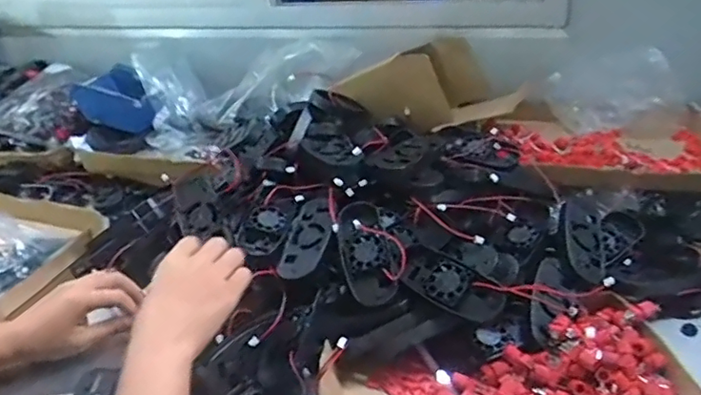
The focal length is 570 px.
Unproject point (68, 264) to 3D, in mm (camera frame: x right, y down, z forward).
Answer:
(-371, 88, 754)

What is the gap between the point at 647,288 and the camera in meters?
0.62

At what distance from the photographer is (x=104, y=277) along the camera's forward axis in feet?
2.09

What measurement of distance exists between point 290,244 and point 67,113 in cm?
68.1

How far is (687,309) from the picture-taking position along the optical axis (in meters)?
0.63

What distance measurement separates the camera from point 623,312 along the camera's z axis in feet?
1.96

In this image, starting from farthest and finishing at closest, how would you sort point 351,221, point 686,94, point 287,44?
point 287,44 → point 686,94 → point 351,221

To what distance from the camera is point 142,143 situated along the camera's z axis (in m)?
0.96

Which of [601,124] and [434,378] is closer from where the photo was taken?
[434,378]

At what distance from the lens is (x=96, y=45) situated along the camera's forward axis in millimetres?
1182

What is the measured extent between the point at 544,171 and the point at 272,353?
406mm

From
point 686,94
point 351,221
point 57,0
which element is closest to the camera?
point 351,221

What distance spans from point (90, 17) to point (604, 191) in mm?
1011

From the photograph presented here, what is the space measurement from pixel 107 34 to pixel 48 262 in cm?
60.2

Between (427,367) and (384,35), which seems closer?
(427,367)

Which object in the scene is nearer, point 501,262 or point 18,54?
point 501,262

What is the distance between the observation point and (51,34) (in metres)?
1.19

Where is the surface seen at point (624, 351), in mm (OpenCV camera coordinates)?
(257, 144, 539)

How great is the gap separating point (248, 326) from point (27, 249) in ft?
1.20

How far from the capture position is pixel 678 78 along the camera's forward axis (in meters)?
0.84

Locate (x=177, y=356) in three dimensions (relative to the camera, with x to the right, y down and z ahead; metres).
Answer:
(-0.149, 0.137, 0.495)

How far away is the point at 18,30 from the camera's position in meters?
1.20

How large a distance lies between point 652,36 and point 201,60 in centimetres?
74.1
